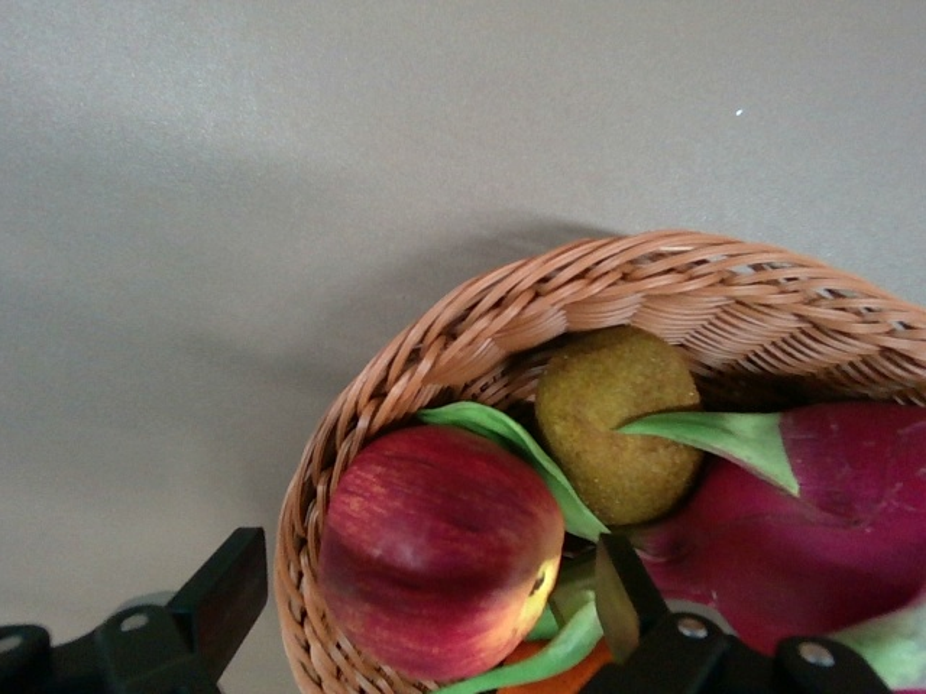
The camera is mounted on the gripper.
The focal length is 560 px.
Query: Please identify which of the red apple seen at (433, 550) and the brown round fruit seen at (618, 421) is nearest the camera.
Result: red apple
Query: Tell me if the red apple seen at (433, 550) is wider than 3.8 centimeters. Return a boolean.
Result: true
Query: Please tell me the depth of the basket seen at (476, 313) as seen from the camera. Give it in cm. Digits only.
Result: 16.3
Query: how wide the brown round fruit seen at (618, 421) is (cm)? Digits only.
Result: 5.0
